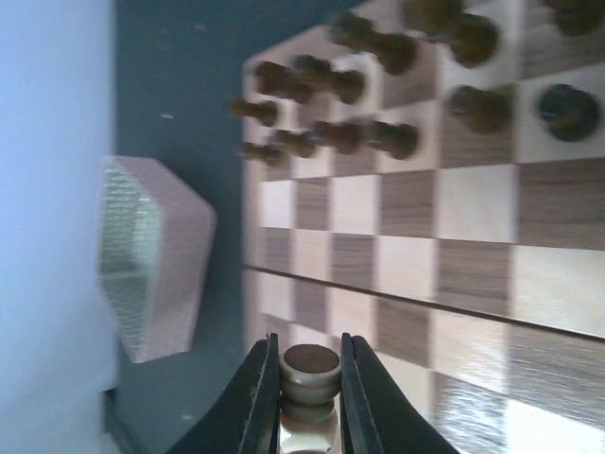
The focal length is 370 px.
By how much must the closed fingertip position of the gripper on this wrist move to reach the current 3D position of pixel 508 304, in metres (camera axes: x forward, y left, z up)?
(0.042, -0.076, 0.005)

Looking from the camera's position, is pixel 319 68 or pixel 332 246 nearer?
pixel 319 68

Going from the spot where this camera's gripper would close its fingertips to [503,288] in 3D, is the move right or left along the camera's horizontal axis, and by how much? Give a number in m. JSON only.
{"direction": "right", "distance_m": 0.075}

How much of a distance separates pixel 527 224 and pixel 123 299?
17.62 inches

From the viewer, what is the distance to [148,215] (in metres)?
0.47

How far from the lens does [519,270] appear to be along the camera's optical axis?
0.14 meters

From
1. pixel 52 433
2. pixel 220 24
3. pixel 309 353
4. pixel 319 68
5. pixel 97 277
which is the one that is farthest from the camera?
pixel 52 433

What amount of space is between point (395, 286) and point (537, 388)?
0.07m

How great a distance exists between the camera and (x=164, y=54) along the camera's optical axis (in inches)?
16.32

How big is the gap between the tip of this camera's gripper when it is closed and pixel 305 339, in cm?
13.0

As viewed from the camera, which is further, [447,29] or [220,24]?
[220,24]

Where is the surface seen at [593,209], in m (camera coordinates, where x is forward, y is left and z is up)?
(0.118, -0.095, 0.006)

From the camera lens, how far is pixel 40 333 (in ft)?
1.89

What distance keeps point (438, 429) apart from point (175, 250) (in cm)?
25.0

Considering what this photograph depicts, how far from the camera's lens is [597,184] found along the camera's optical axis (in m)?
0.12

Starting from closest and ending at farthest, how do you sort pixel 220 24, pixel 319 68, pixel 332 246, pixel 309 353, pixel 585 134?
pixel 309 353
pixel 585 134
pixel 319 68
pixel 332 246
pixel 220 24

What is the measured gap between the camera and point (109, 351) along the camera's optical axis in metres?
0.65

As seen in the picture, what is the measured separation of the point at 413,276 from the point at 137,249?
41.6 cm

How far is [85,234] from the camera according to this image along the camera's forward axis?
0.61 m

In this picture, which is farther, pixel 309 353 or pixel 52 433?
pixel 52 433

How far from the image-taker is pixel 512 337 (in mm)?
137

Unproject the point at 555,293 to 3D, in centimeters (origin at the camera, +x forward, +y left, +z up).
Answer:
(12.7, -8.9, -2.3)

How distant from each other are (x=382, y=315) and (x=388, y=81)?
112mm

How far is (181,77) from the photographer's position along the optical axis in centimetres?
38.6

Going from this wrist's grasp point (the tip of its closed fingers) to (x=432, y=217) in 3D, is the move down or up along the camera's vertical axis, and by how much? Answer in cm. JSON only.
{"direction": "up", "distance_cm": 3.8}

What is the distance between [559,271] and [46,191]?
653 millimetres

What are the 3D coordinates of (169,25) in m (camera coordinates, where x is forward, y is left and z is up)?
(0.402, 0.141, 0.222)
